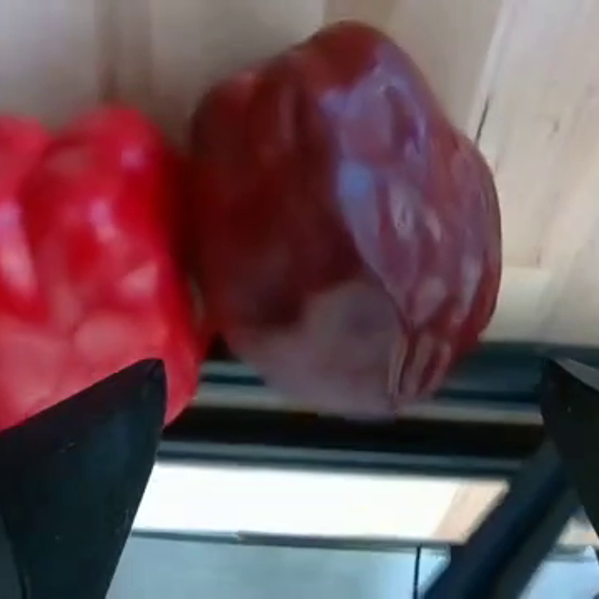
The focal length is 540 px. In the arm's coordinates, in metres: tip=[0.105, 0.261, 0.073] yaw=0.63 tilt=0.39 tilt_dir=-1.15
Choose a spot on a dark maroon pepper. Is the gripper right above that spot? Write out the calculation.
Dark maroon pepper: pixel (350, 217)
Where the gripper would land: (371, 347)
Gap right in the picture ≈ -0.006 m
Gap up in the picture ≈ 0.027 m
Picture right, in the arm's axes = (cos(yaw), sin(yaw)) = (cos(0.63), sin(0.63)) = (0.808, 0.589)
Picture up, in the arm's axes = (-sin(yaw), cos(yaw)) = (-0.589, 0.808)
Move = gap right × picture right + gap up × picture up = -0.006 × (0.808, 0.589) + 0.027 × (-0.589, 0.808) = (-0.021, 0.018) m
Goal = tip + move = (0.105, 0.261) + (-0.021, 0.018) = (0.084, 0.279) m
Length of the move = √((-0.021)² + 0.018²) = 0.028 m
Lined up (within 0.02 m)? 0.028 ≥ 0.02, so no
